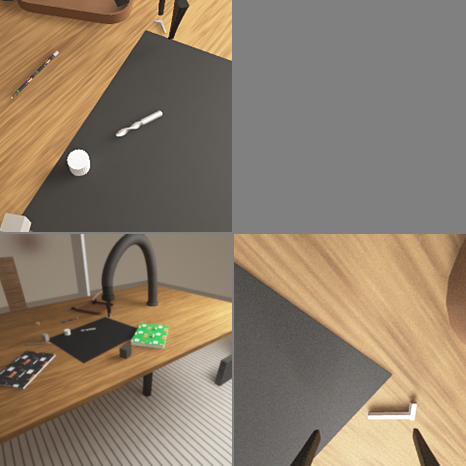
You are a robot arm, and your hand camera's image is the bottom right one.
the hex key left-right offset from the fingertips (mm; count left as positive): -24
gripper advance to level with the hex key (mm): 19
